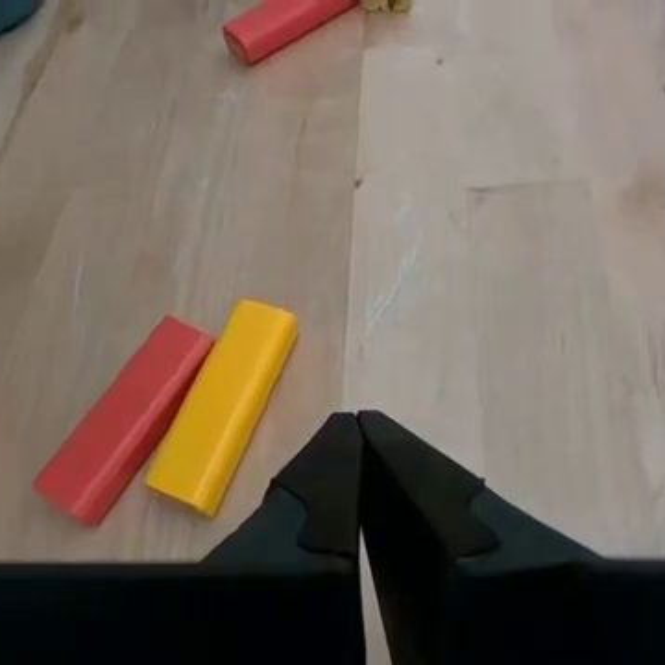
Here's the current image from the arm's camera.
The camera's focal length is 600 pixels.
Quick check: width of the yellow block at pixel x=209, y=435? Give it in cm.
That'd be about 2.5 cm.

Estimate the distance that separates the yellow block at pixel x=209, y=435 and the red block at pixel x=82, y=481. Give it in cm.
That's roughly 4.5 cm.

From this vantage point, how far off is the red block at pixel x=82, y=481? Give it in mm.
Roughly 196 mm.

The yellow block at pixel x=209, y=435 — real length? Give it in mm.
It measures roughly 73 mm.

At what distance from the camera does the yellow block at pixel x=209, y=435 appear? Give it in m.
About 0.195 m from the camera.

